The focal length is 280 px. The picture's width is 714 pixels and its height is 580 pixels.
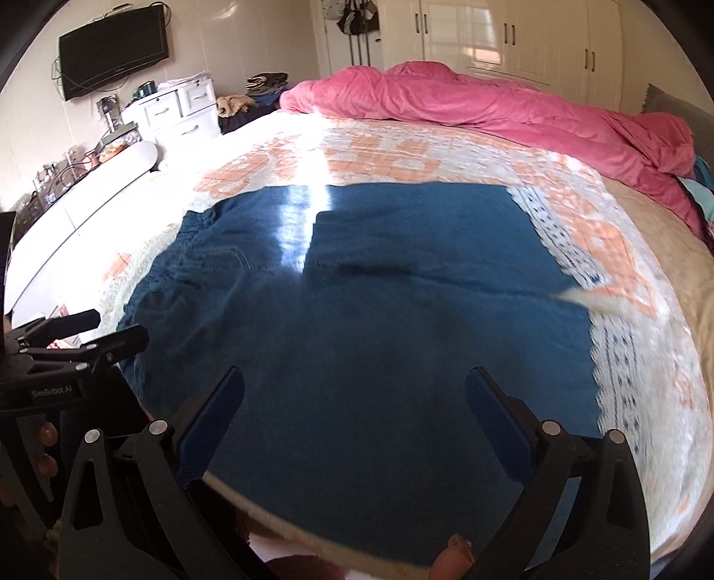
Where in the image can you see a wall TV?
[112,58]

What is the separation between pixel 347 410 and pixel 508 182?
412 mm

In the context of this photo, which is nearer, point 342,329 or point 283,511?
point 283,511

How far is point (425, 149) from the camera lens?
47.5 centimetres

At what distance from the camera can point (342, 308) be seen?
0.685 ft

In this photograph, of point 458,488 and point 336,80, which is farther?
point 336,80

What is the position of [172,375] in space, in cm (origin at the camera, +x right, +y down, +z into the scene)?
(-14.7, 6.7, 17.5)

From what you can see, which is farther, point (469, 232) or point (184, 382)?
point (469, 232)

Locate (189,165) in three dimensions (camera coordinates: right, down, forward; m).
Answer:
(-0.443, -0.337, 0.570)

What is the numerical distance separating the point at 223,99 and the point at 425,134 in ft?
5.103

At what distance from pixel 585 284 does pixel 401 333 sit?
0.206 m

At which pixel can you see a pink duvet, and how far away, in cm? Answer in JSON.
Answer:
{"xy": [469, 103], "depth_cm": 58.8}

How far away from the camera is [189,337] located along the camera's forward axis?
197 millimetres

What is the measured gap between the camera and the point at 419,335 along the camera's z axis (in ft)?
0.611

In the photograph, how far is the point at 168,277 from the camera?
240mm

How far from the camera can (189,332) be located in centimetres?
20.0

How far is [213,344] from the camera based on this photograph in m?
0.194

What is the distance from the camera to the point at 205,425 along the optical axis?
6.9 cm

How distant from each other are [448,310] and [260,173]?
415mm
